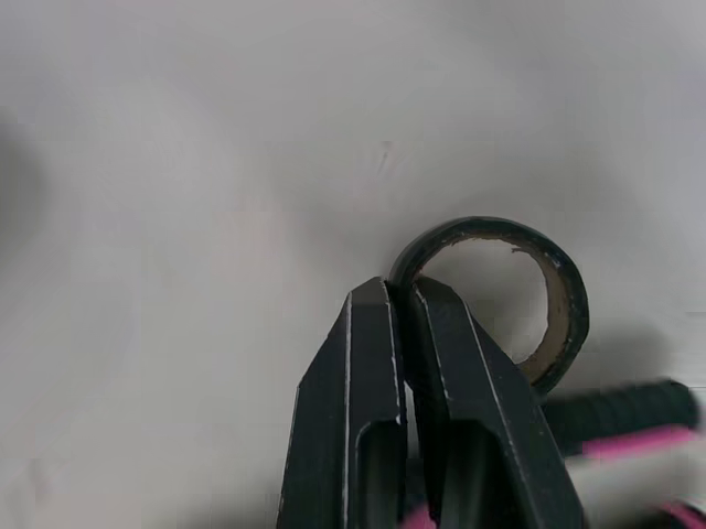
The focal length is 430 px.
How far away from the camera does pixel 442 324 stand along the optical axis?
7.1 centimetres

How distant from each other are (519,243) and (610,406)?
0.133 ft

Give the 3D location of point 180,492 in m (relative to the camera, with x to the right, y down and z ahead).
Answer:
(-0.043, 0.056, 0.105)

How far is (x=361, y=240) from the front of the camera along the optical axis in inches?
4.11

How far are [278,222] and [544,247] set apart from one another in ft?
0.203

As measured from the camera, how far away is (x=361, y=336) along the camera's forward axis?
0.070 meters

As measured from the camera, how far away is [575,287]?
94 mm

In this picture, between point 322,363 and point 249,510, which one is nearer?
point 322,363

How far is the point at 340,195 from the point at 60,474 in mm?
96

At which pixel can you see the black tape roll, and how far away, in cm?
(571, 320), 9.4 cm

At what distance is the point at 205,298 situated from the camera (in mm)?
104

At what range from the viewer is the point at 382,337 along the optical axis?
0.228ft

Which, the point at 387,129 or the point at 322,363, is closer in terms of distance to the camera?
the point at 322,363

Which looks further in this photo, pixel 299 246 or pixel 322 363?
pixel 299 246

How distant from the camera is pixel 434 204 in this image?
4.10 inches

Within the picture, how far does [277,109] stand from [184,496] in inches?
3.83

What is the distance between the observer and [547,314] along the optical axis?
0.103 m

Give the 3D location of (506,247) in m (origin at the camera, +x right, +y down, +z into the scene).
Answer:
(0.036, -0.004, 0.103)
